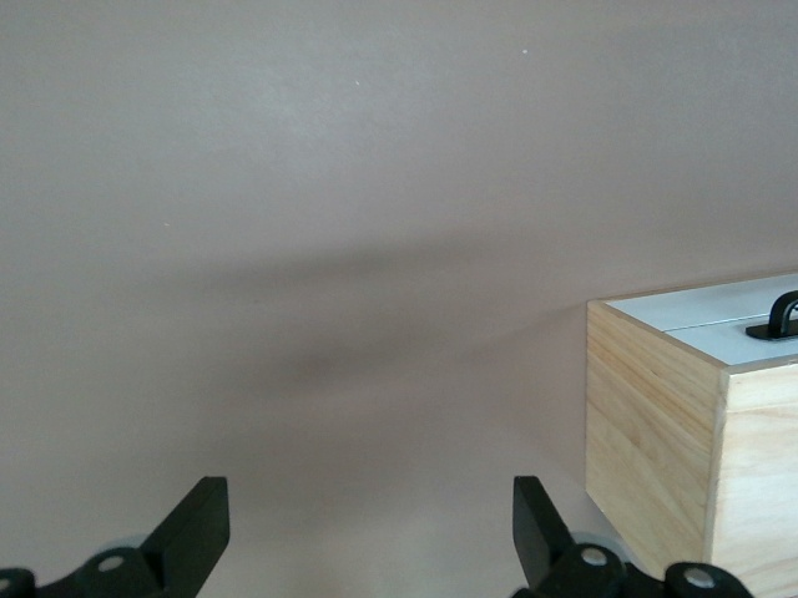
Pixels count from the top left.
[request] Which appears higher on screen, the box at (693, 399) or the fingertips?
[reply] The box at (693, 399).
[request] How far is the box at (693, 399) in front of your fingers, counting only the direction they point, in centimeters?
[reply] Approx. 23 centimeters.
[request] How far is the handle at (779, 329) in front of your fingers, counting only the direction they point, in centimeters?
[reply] Approx. 23 centimeters.
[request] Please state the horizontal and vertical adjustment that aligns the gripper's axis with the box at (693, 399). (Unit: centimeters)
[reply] 25 centimeters to the right; 4 centimeters down.
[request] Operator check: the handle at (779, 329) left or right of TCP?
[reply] Right.
